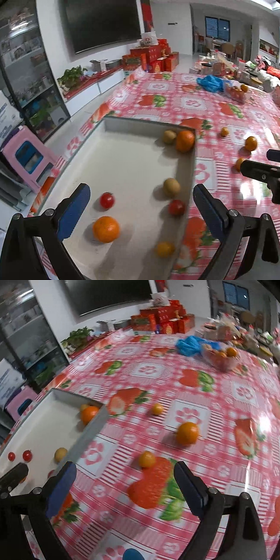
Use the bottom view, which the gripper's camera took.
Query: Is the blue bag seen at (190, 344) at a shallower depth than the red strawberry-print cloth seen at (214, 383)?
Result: No.
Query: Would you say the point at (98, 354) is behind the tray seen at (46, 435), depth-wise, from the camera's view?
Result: Yes.
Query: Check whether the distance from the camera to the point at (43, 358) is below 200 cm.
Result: Yes.
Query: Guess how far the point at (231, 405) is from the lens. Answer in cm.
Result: About 22.2 cm.
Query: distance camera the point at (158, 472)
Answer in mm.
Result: About 172 mm.
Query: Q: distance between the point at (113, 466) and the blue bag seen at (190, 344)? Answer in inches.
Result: About 16.2 in.
